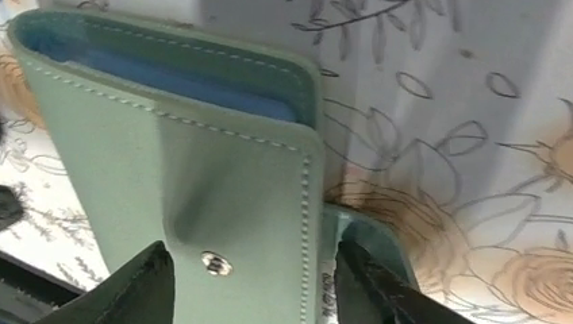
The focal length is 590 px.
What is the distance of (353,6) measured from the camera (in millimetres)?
105

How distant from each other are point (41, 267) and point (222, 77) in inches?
6.92

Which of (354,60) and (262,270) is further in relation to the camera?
(262,270)

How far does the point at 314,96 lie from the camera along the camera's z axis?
4.66 inches

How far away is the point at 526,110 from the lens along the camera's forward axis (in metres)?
0.10

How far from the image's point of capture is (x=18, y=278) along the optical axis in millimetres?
285

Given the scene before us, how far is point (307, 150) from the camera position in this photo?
0.365ft

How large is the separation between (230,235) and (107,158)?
0.04m

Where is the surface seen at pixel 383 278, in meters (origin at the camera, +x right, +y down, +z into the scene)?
(0.019, 0.023, 0.115)

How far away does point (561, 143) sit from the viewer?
106 millimetres

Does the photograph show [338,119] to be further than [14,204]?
No

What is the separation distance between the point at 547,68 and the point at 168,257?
89mm

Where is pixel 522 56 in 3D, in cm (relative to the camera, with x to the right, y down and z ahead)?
(3.9, -1.7, 9.9)

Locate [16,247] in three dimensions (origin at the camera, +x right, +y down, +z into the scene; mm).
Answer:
(-120, 38, 252)

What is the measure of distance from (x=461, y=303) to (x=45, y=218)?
15.5cm

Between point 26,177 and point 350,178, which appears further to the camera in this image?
point 26,177

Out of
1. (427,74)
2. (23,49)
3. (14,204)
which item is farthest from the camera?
(14,204)

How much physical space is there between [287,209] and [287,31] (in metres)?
0.04

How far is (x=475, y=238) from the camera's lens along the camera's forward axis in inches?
5.13

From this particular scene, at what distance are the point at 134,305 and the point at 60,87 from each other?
5.6 centimetres

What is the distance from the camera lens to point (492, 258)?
5.20 inches

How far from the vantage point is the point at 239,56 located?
12.0 cm

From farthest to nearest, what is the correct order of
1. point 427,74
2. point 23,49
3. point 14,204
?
point 14,204, point 23,49, point 427,74
